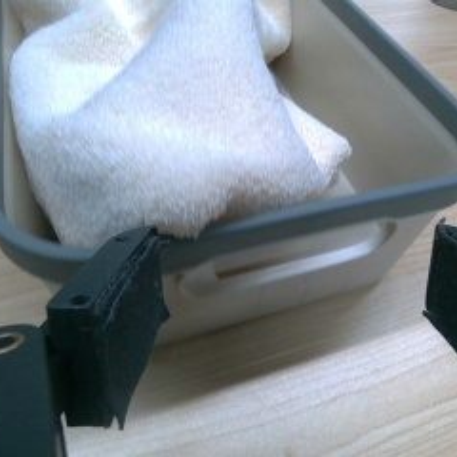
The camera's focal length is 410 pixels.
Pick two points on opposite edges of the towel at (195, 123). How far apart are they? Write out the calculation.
True size ≈ 13.8 cm
Opposite edges: (16, 123), (318, 123)
Apparent size = 318 − 16 = 302 px
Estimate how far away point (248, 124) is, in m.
0.138
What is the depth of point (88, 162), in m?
0.123
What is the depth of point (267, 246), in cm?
14.0
